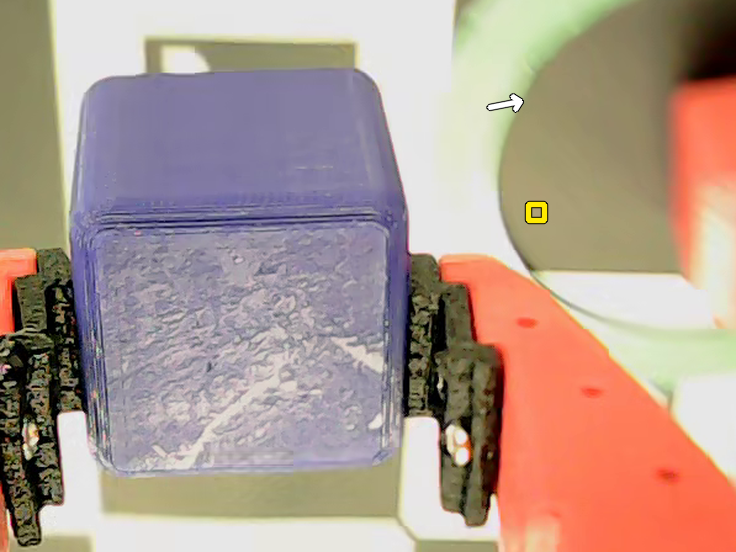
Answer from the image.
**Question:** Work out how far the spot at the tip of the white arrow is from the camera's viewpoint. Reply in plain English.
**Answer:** Along the camera's viewing axis, the spot at the tip of the white arrow is 129 mm out.

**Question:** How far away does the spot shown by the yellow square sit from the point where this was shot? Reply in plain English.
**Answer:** From where the picture was taken, the spot shown by the yellow square is about 138 mm away.

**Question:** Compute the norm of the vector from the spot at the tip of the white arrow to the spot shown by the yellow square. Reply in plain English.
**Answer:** In the real scene, the spot at the tip of the white arrow and the spot shown by the yellow square are separated by 20 mm, point to point.

